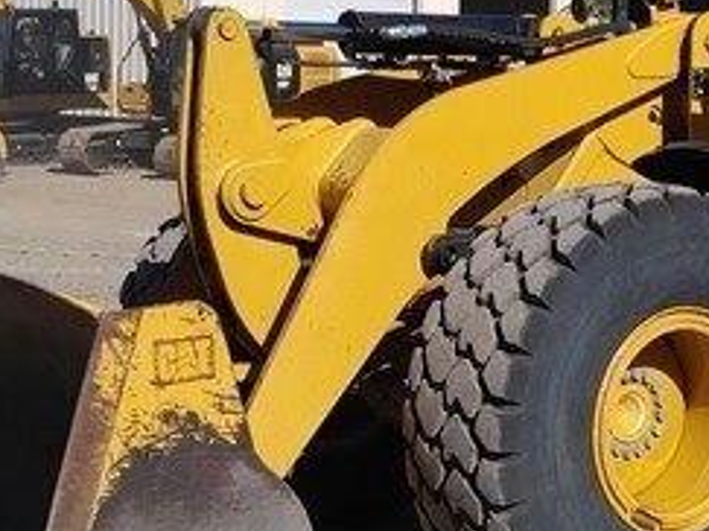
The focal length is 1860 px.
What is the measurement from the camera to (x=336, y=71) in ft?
20.3

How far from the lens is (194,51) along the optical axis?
16.0ft

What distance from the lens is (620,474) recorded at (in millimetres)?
4973

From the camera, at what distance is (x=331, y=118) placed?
5872 mm

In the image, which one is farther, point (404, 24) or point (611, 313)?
point (404, 24)

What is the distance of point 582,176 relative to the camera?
208 inches

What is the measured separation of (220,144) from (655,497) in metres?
1.53

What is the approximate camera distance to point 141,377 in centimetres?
407

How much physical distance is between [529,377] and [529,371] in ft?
0.05

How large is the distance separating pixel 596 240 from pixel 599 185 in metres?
0.37

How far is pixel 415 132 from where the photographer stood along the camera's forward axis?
189 inches

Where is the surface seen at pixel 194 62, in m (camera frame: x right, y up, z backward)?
(-0.42, 0.53, -4.87)

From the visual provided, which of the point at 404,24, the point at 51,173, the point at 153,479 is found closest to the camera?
the point at 153,479

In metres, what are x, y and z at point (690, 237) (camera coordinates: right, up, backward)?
(0.89, 0.07, -4.87)

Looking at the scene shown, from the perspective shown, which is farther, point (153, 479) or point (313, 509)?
point (313, 509)

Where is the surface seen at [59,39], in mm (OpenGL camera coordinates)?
(-4407, 3398, -28289)

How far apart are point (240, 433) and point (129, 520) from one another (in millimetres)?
343

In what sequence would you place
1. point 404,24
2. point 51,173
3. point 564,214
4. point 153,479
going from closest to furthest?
1. point 153,479
2. point 564,214
3. point 404,24
4. point 51,173

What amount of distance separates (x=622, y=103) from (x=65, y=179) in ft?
65.7

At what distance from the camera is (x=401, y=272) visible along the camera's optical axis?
15.6 feet

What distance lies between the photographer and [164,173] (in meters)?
24.9

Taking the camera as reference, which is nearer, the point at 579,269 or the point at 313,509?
the point at 579,269

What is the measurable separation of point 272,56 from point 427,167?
153 centimetres
